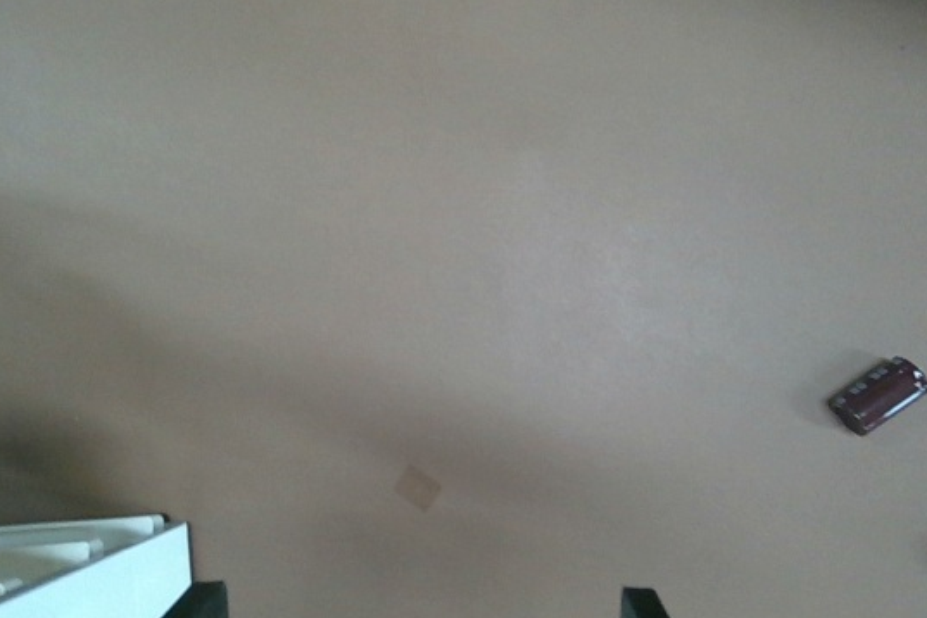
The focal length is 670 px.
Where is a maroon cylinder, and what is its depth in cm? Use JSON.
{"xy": [886, 389], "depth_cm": 43.0}
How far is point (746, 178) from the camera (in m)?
0.459
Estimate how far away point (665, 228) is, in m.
0.465
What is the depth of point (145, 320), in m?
0.509
